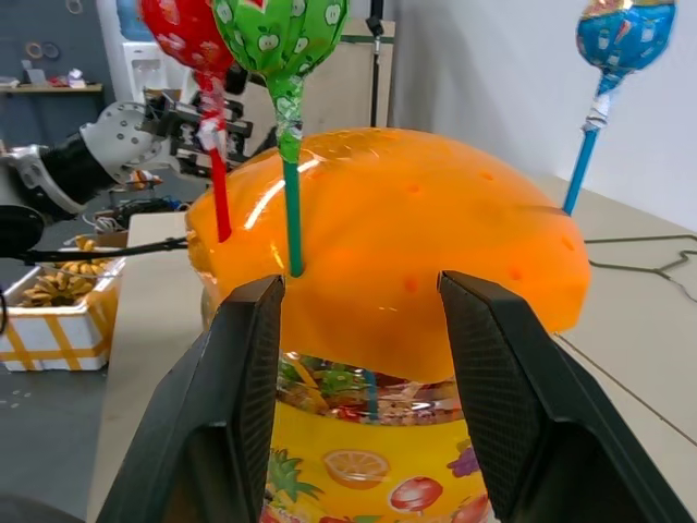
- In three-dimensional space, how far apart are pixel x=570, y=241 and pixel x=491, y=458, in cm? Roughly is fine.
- About 8 cm
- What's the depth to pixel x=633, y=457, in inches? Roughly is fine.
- About 2 in
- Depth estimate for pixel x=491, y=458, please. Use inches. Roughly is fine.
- About 3 in
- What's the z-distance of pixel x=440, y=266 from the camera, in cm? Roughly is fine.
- About 11 cm
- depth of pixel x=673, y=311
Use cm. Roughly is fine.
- About 44 cm
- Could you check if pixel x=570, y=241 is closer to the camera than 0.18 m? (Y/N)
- Y
